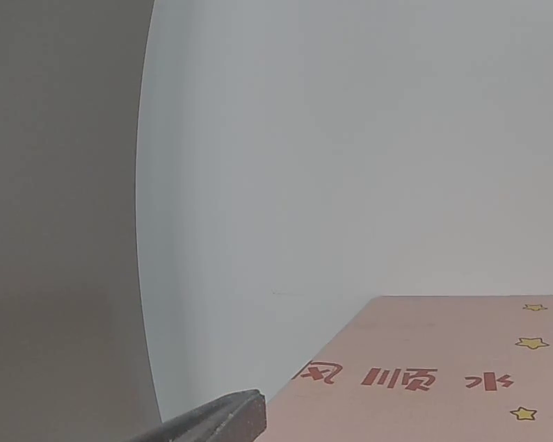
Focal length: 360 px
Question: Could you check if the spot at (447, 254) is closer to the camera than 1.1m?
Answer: yes

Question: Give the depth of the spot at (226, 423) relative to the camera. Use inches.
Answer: 3.5in

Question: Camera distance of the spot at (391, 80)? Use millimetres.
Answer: 585mm

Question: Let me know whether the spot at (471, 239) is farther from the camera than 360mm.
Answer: yes

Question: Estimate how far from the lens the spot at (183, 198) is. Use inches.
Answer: 30.4in

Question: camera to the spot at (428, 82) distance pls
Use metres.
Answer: 0.558m

